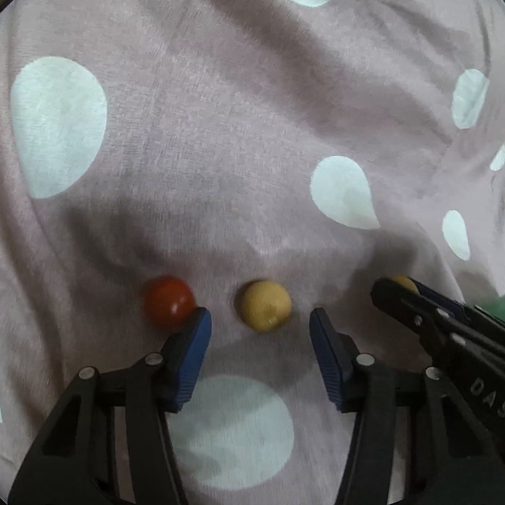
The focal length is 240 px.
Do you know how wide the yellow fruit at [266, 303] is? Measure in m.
0.027 meters
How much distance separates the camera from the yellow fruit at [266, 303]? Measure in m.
0.118 meters
